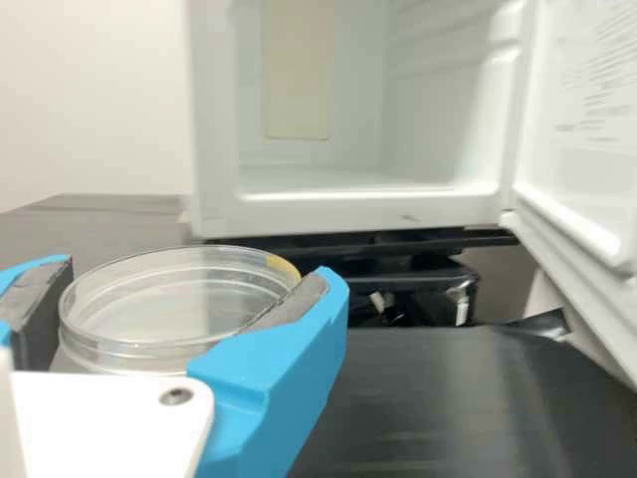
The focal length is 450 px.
Is point (469, 194) or point (321, 115) the nearer one?
Point (469, 194).
Work out how far point (470, 35) is from the camera's viewpoint.
480 millimetres.
Under 570 millimetres from the camera, point (226, 119)?
Yes.
